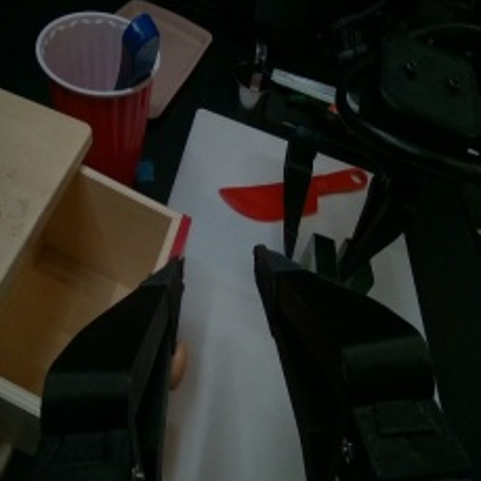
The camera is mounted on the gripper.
Prompt: how long is the blue knife @ [139, 43] actually, not in the image
[1] 0.048 m
[2] 0.071 m
Response: 1

Prompt: the depth at the red toy knife @ [267, 202]?
[1] 0.358 m
[2] 0.150 m
[3] 0.552 m
[4] 0.232 m
Response: 1

Prompt: In this picture, how far from the camera is the blue knife @ [139, 43]?
[1] 0.206 m
[2] 0.824 m
[3] 0.412 m
[4] 0.103 m
Response: 1

Prompt: How far apart, point to point, are the red toy knife @ [267, 202] and the blue knife @ [139, 43]?
[1] 0.199 m
[2] 0.360 m
Response: 1

